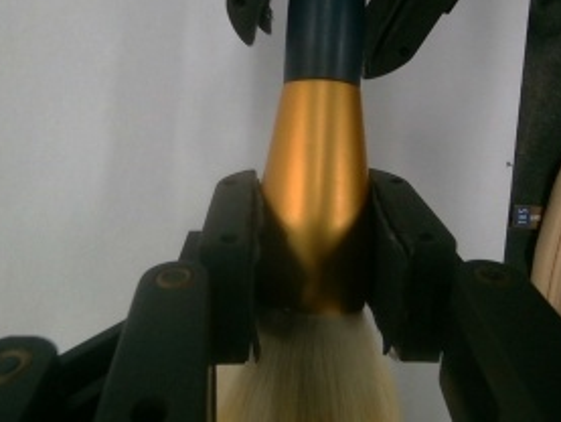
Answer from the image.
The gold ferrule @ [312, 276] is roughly 1.8 centimetres across.
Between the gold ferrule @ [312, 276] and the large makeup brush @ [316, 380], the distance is 1.6 centimetres.
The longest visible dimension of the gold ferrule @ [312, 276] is 4.0 centimetres.
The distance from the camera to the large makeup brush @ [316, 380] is 6.8 centimetres.
